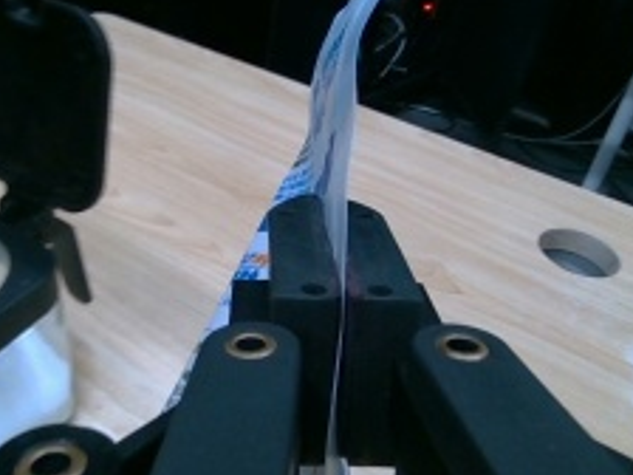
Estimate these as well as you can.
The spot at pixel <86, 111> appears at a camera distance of 20.3cm.
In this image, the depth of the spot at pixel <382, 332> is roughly 7.9cm.
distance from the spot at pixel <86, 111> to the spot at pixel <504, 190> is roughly 32.7cm
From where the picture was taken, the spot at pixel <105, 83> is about 19.7cm away.
